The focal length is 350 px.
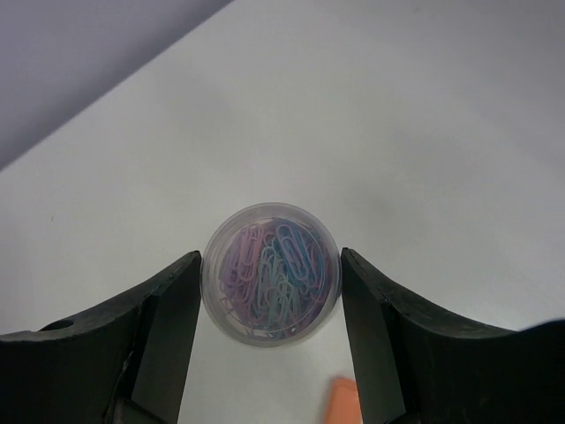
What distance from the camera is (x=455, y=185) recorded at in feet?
0.883

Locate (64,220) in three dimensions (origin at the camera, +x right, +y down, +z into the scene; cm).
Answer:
(-21.1, 0.6, 33.3)

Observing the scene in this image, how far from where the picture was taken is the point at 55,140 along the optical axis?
383 mm

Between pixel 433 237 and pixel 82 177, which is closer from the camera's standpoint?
pixel 433 237

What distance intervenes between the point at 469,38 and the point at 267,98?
19.7 centimetres

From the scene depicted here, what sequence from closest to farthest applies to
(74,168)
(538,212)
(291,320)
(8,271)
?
(291,320) < (538,212) < (8,271) < (74,168)

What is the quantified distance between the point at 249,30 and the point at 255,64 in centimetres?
5.5

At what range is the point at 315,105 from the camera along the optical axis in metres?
0.326

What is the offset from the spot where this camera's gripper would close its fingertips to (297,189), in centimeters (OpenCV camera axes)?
(1.7, -4.0, 14.5)

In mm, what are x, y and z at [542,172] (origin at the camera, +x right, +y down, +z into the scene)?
(195, -32, 260)

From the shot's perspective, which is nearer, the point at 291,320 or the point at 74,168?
the point at 291,320

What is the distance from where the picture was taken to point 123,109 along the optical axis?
1.242 ft

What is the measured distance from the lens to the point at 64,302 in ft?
0.975

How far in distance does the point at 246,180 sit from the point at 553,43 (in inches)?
11.60

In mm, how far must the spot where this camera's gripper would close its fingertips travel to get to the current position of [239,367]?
136

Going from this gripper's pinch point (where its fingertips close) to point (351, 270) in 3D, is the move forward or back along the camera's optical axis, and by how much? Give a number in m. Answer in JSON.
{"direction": "back", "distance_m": 0.022}

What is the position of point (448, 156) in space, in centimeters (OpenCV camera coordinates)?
(13.3, -4.6, 27.9)

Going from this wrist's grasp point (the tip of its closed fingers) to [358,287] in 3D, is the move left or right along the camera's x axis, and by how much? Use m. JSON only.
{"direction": "right", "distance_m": 0.030}

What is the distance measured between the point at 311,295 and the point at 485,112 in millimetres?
247

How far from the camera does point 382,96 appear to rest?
31.5 cm

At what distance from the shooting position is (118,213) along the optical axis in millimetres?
323

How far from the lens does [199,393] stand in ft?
0.807

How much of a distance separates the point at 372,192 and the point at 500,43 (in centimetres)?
18.9

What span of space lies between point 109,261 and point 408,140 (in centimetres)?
27.7

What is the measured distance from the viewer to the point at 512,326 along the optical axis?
0.737 feet

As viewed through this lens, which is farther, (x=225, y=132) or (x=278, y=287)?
(x=225, y=132)

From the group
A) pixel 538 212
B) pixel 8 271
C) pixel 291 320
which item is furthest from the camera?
pixel 8 271
